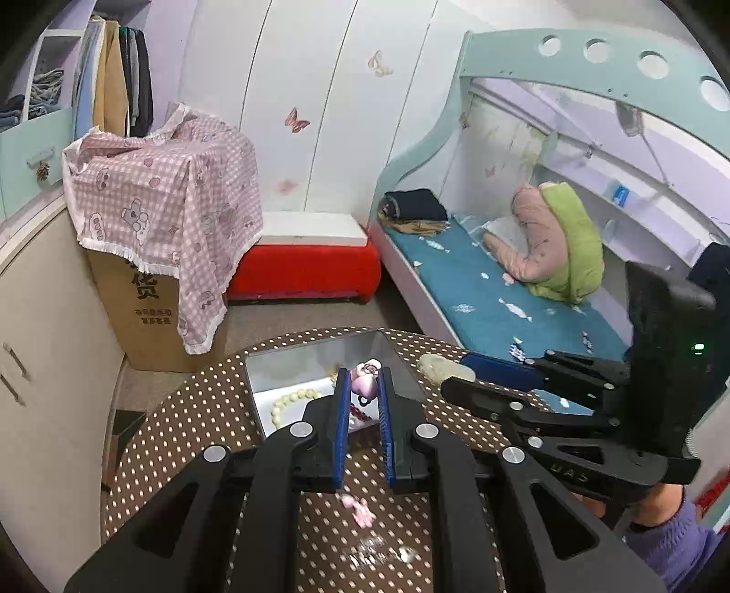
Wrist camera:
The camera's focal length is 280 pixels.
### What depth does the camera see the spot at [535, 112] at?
about 128.2 centimeters

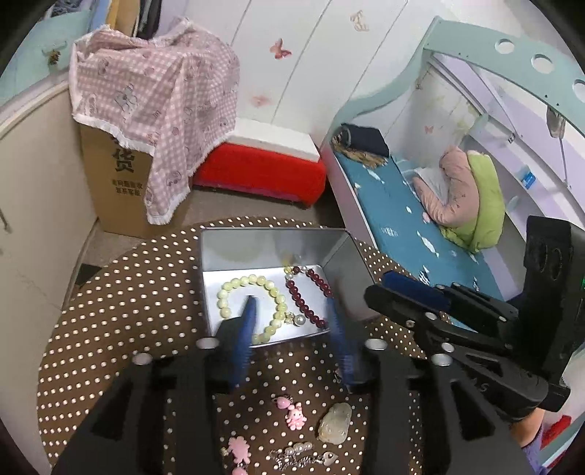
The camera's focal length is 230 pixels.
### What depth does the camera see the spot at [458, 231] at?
about 111.5 centimeters

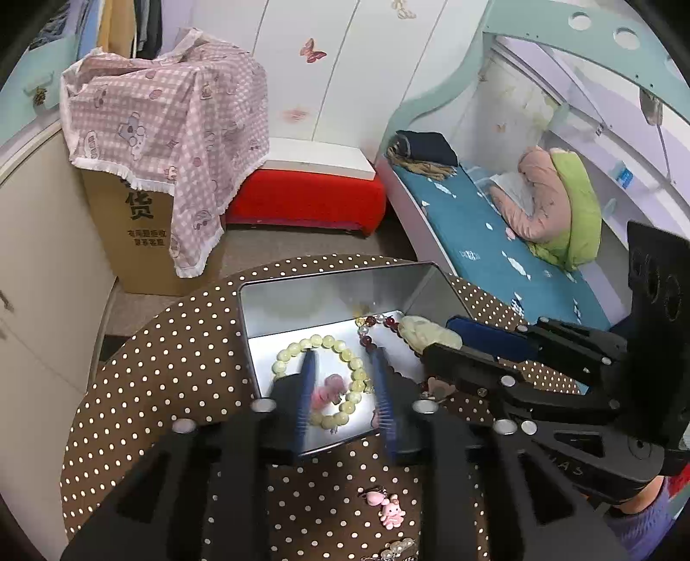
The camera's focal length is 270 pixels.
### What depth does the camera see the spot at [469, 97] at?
about 112.1 centimeters

